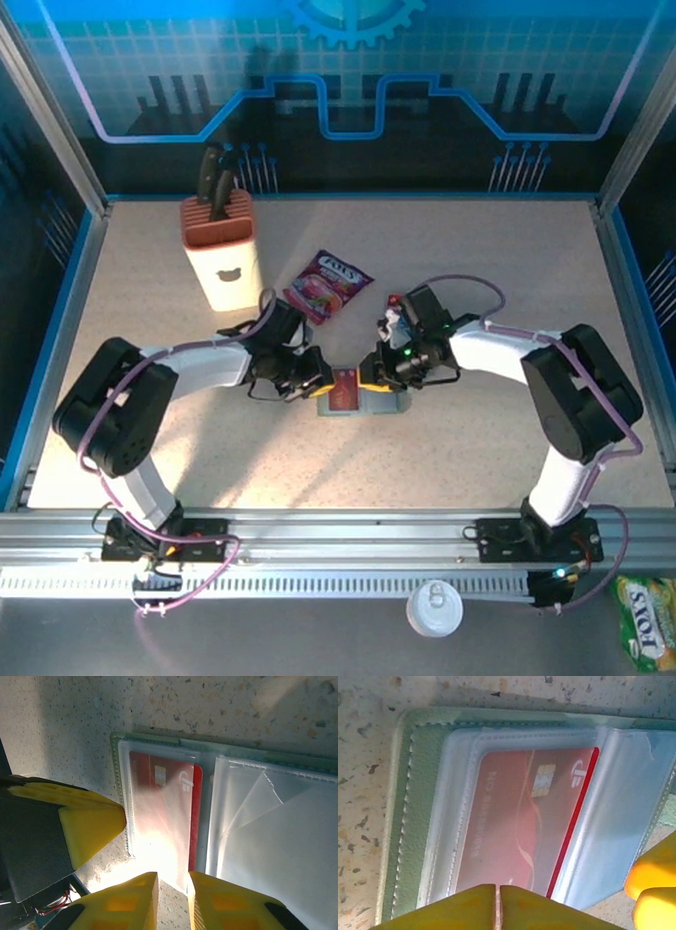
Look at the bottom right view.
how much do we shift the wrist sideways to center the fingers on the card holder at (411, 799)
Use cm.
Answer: 2.3 cm left, more or less.
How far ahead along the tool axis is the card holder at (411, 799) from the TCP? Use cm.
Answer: Approx. 0.7 cm.
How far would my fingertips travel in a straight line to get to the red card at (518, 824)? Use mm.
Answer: Approximately 28 mm.
